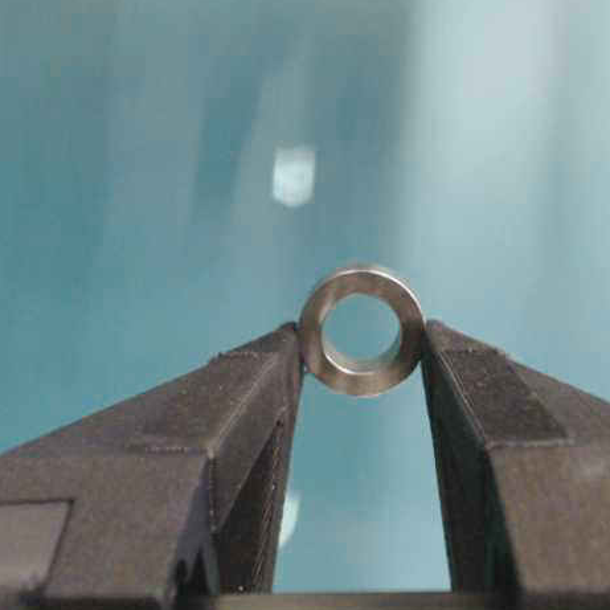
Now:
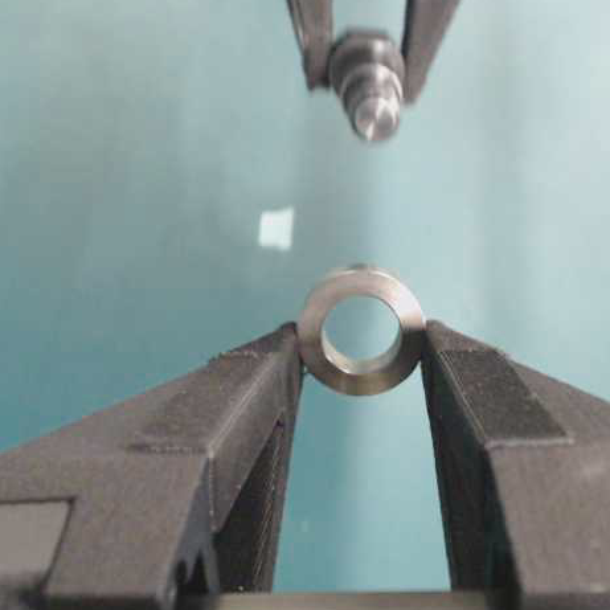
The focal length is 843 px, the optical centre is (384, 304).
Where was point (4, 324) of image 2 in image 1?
[19, 133]
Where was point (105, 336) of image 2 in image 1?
[129, 148]
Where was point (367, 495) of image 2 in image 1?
hidden
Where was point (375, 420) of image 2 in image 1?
[423, 245]
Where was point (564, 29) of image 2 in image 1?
out of view
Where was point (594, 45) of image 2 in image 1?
out of view
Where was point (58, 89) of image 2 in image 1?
out of view
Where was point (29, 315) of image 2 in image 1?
[45, 123]
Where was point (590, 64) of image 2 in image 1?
out of view
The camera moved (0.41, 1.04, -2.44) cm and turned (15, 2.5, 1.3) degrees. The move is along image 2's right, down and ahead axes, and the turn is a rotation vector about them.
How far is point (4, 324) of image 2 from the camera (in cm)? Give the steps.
Match in image 1: (19, 133)
Lens distortion: small
Corrected for the turn = (19, 133) rotated by (-15, -2.5, -1.3) degrees = (-20, 364)
Shift in y = 364 − 324 = 40 px
Pixels from centre = 364 − 304 = 60 px
Depth = (focal length × move down − pixels from centre × move ahead) ÷ shift = (843 × 1.04 − 60 × (-2.44)) ÷ 40 = (876.72 − (-146.4)) ÷ 40 = 1023.12 ÷ 40 = 25.6 cm
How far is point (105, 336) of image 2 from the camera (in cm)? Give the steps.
Match in image 1: (129, 148)
Lens distortion: small
Corrected for the turn = (129, 148) rotated by (-15, -2.5, -1.3) degrees = (91, 376)
Shift in y = 376 − 336 = 40 px
Pixels from centre = 376 − 304 = 72 px
Depth = (focal length × move down − pixels from centre × move ahead) ÷ shift = (843 × 1.04 − 72 × (-2.44)) ÷ 40 = (876.72 − (-175.68)) ÷ 40 = 1052.4 ÷ 40 = 26.3 cm
